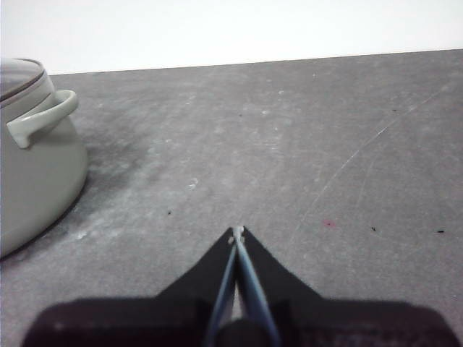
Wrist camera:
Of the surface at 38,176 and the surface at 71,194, the surface at 38,176 is higher.
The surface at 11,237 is 3 cm above the table.
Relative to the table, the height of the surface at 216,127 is 0 cm.
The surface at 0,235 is 4 cm above the table.
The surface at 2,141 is 11 cm above the table.
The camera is 21 cm above the table.
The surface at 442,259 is 0 cm above the table.
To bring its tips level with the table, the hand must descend 12 cm.
